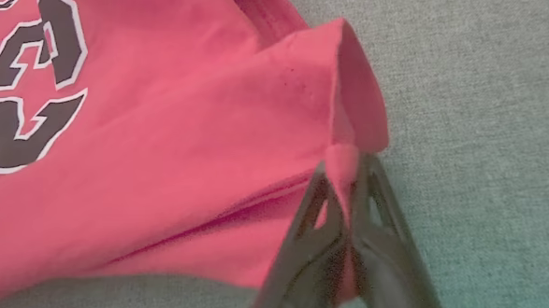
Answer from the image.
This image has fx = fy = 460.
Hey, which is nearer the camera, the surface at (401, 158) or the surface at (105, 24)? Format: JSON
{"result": "surface at (401, 158)"}
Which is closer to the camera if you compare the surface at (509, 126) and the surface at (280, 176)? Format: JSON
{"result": "surface at (280, 176)"}
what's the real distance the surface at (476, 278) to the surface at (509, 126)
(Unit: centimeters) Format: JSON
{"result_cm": 5.5}
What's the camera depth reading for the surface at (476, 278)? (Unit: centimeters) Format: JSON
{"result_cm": 13.7}
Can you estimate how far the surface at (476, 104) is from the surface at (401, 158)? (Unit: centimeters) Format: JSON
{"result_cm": 3.5}
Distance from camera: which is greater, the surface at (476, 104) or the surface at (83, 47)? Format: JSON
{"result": "surface at (83, 47)"}
